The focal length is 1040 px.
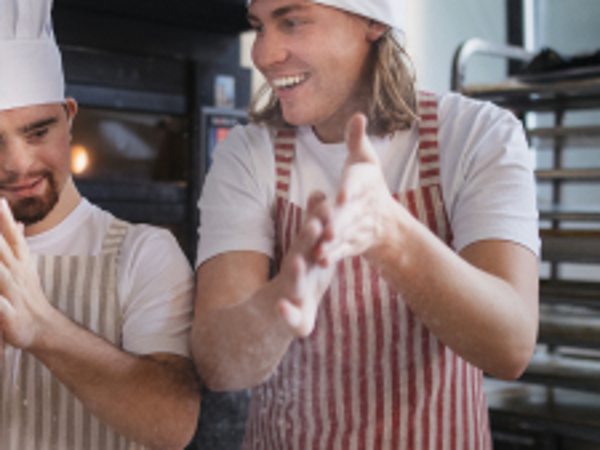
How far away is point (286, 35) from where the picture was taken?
1.45 m

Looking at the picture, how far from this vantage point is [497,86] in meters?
3.08

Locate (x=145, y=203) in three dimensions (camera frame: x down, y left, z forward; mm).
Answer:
(-57, 419, 2783)

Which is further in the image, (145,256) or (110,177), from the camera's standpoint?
(110,177)

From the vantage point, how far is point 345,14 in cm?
148

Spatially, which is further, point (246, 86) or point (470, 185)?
point (246, 86)

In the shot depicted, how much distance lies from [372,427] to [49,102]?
2.18 ft

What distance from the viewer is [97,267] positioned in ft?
4.80

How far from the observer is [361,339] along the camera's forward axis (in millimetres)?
1547

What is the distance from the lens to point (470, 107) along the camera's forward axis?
5.07 feet

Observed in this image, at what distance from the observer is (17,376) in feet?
4.73

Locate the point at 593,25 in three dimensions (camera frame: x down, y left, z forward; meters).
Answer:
(-0.71, -1.04, 3.92)

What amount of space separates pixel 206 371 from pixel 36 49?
519 mm

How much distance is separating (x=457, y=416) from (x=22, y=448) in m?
0.64

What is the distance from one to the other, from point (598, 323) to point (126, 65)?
1.50m

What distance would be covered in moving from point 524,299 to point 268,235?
375 mm

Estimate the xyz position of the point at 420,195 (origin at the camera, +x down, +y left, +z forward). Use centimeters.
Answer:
(-4, -17, 152)

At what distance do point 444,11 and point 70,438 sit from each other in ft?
10.7

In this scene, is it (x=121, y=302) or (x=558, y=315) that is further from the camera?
(x=558, y=315)

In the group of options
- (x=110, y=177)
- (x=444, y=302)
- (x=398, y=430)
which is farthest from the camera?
(x=110, y=177)

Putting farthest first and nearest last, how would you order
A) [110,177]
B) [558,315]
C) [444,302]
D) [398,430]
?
[558,315] → [110,177] → [398,430] → [444,302]

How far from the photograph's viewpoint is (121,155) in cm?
278

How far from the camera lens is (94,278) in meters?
1.46
